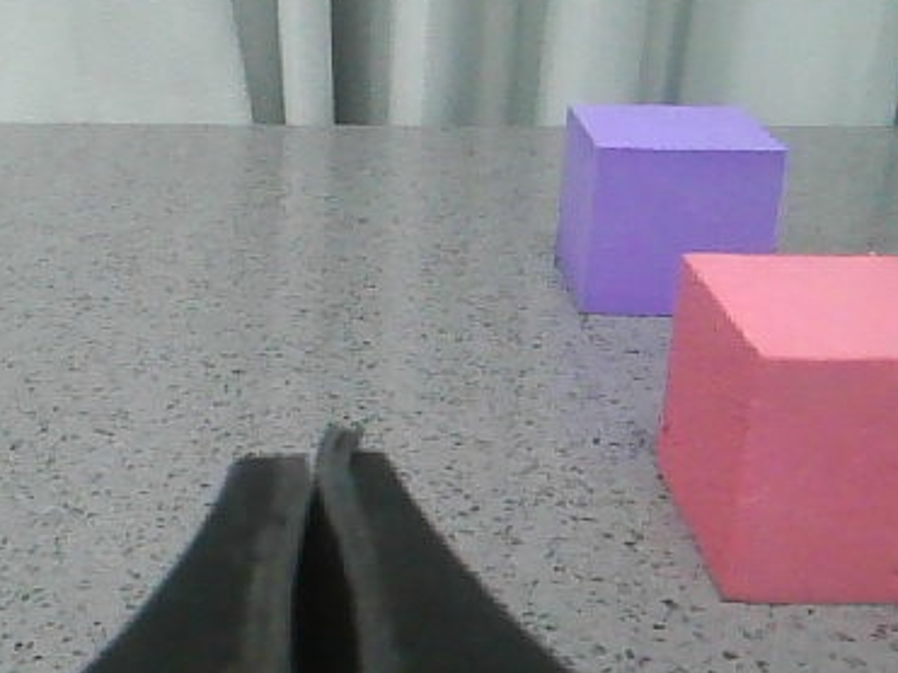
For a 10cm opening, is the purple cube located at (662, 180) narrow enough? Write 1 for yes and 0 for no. 1
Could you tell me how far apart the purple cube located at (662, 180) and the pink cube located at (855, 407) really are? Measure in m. approximately 0.157m
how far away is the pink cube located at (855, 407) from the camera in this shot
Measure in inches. approximately 9.5in
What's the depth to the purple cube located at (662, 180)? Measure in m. approximately 0.388m
